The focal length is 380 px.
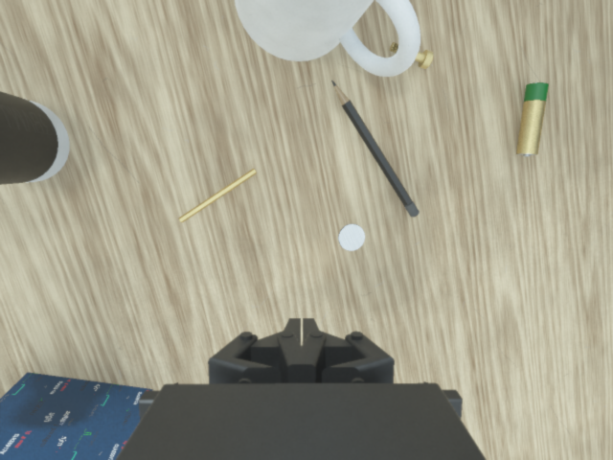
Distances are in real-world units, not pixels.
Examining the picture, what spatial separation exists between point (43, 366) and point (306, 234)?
200 mm

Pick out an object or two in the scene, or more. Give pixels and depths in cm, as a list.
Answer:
- bolt (421, 57): 25.4 cm
- coin (351, 237): 27.4 cm
- pencil (376, 152): 26.1 cm
- battery (532, 119): 27.0 cm

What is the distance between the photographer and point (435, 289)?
0.295 m

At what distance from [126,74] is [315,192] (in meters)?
0.141

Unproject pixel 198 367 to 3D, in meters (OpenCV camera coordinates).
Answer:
(-0.078, 0.100, 0.273)

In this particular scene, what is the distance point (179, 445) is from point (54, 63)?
0.239 m

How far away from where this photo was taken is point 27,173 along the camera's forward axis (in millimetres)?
203

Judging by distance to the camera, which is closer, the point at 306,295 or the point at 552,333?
the point at 306,295

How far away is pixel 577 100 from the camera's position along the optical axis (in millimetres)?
288

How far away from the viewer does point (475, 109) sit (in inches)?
10.84

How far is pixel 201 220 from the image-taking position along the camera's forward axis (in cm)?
25.6

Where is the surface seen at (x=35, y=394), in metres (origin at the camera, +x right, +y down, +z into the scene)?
(-0.169, 0.102, 0.234)

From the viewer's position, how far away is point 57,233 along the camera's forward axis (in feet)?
0.793

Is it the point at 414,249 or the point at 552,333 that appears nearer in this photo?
the point at 414,249

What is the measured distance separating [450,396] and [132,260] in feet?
0.701

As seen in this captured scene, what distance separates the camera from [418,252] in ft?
0.941

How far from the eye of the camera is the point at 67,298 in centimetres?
24.9

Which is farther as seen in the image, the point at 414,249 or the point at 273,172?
the point at 414,249
